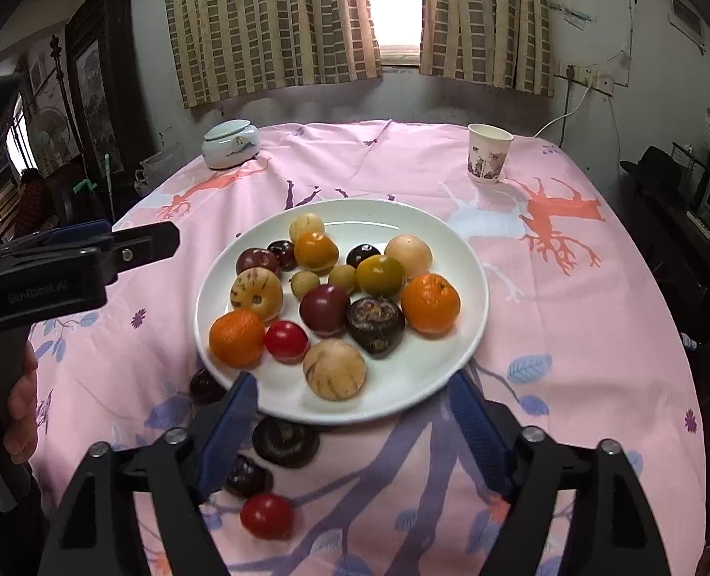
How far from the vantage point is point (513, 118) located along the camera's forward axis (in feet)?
2.906

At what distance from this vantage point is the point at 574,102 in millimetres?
727

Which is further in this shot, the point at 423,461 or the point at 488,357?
the point at 488,357

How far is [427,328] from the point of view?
0.219 metres

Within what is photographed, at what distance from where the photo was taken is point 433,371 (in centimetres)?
19.8

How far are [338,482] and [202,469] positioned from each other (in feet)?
0.447

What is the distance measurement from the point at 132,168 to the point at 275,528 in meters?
1.848

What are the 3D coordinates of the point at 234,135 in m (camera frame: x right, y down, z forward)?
(-0.254, -0.324, 0.535)

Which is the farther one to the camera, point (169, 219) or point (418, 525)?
point (169, 219)

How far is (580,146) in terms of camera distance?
2.725 ft

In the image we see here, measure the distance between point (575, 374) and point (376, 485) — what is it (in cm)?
17.7

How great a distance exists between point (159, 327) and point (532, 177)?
58.0 cm

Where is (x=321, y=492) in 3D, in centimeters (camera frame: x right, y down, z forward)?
(-2.2, 13.3, 16.0)

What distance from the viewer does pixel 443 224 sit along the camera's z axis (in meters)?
0.293

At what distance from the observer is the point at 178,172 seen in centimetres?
59.2

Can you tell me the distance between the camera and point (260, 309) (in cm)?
23.7
